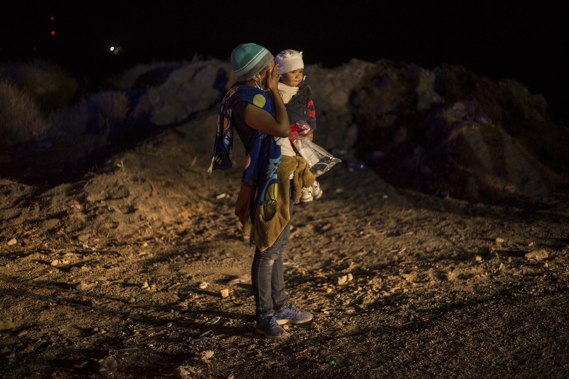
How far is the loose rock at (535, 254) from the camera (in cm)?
404.3
